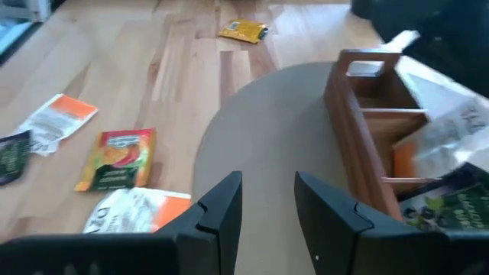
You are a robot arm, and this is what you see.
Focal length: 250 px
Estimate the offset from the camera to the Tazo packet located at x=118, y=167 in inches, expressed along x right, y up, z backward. (-5.2, -1.2, -9.8)
